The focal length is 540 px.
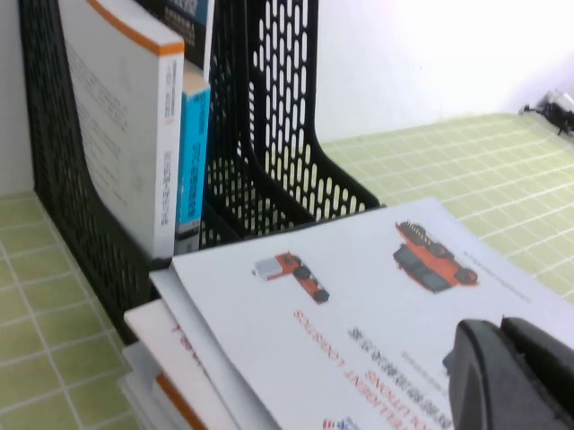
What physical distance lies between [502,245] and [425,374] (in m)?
0.420

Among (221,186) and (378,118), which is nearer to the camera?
(221,186)

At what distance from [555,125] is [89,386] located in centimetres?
105.8

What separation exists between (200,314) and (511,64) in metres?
0.879

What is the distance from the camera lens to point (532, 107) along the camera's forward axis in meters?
1.167

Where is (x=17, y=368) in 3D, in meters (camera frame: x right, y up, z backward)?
(-0.211, -0.116, -0.428)

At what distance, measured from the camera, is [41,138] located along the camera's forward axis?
20.79 inches

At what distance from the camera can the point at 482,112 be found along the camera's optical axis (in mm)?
1075

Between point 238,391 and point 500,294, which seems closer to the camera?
point 238,391

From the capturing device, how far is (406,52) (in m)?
0.825

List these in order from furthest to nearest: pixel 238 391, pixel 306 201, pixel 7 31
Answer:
pixel 306 201, pixel 7 31, pixel 238 391

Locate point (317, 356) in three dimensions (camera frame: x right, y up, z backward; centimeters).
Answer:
(1.9, -9.0, -35.9)

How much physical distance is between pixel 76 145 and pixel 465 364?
0.412 m

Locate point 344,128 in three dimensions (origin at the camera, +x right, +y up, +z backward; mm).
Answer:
(89, 145, -864)

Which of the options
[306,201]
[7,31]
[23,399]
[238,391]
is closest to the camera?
[238,391]

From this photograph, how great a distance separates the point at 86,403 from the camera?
0.418 m

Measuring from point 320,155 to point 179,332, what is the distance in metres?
0.293

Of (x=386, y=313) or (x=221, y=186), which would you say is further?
(x=221, y=186)

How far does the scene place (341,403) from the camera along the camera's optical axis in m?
0.334

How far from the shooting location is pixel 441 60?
88.9 centimetres

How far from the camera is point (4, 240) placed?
53.5 cm

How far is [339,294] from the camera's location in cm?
41.3

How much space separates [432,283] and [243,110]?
278 millimetres
